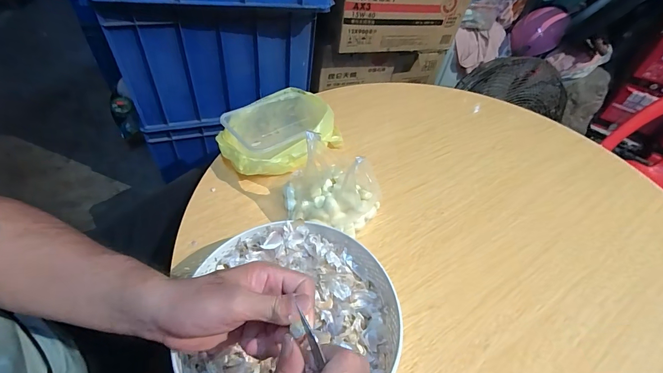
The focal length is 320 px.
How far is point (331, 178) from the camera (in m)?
0.43
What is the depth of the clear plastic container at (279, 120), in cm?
58.4
